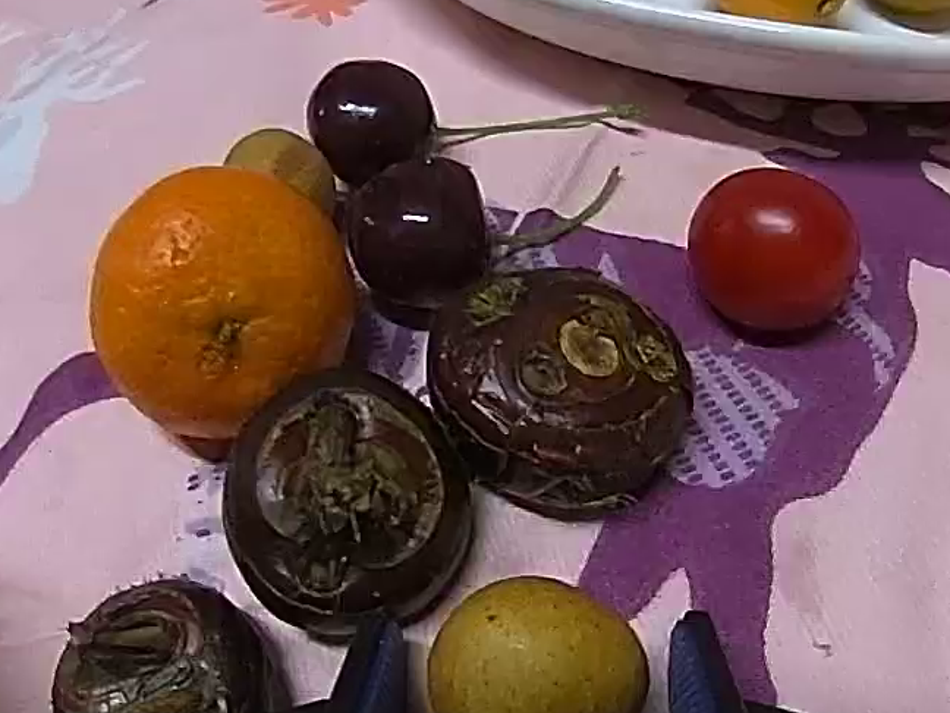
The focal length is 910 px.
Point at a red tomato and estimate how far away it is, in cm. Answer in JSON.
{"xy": [773, 247], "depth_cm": 15.2}
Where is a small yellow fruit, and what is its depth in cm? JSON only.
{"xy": [538, 672], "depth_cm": 10.7}
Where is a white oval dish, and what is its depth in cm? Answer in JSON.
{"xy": [651, 12], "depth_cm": 17.0}
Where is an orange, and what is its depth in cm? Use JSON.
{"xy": [222, 298], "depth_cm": 12.7}
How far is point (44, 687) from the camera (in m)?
0.127
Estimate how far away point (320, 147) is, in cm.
18.1
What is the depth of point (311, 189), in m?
0.170
